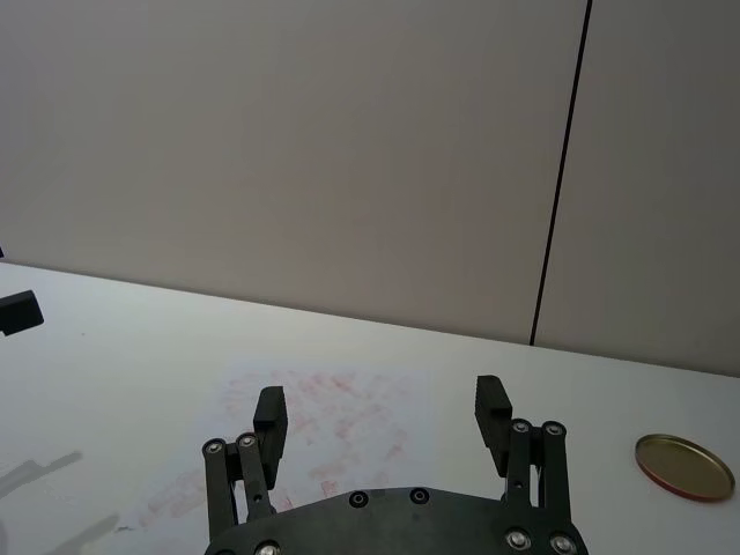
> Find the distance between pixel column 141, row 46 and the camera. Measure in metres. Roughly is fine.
About 0.49 metres
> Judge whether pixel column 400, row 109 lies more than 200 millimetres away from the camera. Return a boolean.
True
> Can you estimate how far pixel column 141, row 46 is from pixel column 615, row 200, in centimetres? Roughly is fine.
About 52 centimetres
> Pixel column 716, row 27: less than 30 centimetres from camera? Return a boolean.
False
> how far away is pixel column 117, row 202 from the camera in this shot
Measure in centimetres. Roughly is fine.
About 58 centimetres
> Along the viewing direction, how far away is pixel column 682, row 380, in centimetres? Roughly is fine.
About 46 centimetres
